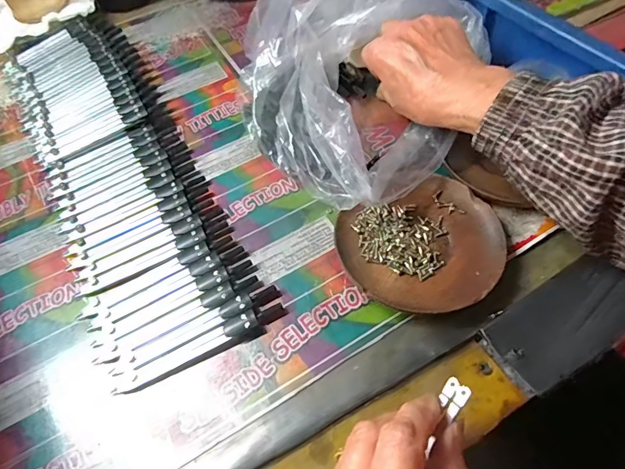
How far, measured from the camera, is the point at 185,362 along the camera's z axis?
0.895 feet

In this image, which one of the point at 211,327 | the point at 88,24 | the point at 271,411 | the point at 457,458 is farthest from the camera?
the point at 88,24

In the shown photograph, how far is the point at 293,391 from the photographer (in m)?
0.26

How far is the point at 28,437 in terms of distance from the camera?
0.853ft

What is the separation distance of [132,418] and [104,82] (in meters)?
0.31

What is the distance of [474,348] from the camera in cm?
26.9

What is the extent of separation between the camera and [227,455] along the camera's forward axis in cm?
24.5

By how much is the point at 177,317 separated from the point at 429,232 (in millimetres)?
187

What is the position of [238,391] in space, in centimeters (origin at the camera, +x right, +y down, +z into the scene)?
(-4.6, 9.6, 26.3)

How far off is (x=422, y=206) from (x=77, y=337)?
0.26 meters

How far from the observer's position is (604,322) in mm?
266

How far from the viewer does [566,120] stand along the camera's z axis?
0.24 m

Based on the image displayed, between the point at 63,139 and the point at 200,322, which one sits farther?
the point at 63,139

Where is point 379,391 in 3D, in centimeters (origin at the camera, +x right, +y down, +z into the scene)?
(4.1, 9.6, 25.9)

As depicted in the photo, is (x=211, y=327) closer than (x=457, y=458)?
No

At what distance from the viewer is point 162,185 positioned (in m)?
0.35

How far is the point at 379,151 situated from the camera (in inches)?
14.39

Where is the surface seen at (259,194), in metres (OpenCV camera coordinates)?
(-0.043, -0.033, 0.347)

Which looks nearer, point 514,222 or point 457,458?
point 457,458

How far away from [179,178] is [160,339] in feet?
0.44

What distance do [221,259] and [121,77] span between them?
8.98 inches

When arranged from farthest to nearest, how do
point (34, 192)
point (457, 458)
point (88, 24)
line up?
point (88, 24) → point (34, 192) → point (457, 458)

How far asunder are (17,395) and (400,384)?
242mm
